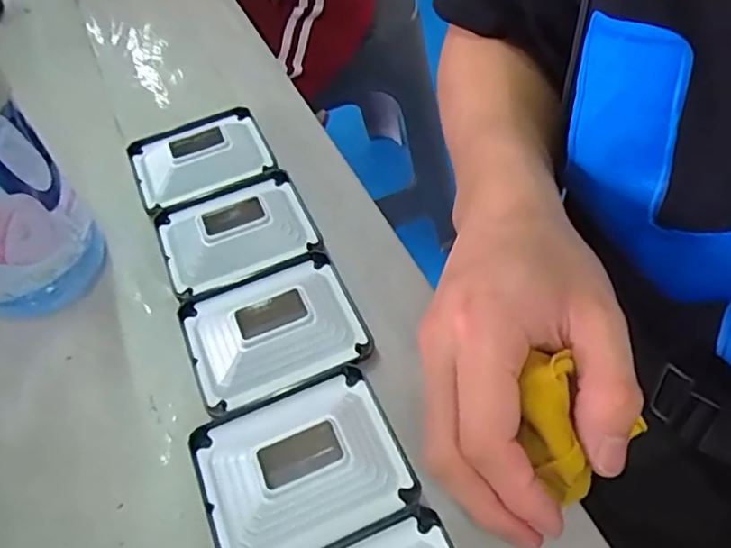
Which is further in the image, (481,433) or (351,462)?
(351,462)

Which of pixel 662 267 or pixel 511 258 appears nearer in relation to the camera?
pixel 511 258

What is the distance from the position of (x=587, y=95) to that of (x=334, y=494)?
19.3 centimetres

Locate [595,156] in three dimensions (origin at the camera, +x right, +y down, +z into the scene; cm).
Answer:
(10.1, -5.2, 27.3)

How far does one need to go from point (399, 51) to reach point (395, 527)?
0.818m

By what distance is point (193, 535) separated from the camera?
0.795 feet

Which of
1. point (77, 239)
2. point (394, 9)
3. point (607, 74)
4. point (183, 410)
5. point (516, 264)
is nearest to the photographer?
point (516, 264)

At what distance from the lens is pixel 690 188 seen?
0.256 m

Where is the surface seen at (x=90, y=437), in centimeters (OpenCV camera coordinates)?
(-12.3, 7.3, 27.7)

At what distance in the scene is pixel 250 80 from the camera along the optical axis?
423 mm

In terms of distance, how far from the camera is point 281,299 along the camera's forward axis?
0.296 meters

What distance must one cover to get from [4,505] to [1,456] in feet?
0.078

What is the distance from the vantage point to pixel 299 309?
0.299 metres

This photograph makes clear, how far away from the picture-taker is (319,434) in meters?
0.254

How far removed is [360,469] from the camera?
244mm

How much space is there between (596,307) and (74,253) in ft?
0.807

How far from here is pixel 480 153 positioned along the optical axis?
295 millimetres

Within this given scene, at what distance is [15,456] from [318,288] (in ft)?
0.504

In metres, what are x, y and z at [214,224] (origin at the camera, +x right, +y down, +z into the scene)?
(-0.080, -0.026, 0.328)

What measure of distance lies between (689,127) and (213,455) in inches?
9.16

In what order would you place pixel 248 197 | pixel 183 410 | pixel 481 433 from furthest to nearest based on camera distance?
pixel 248 197 → pixel 183 410 → pixel 481 433

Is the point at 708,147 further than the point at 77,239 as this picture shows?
No

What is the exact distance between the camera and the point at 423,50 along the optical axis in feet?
3.168
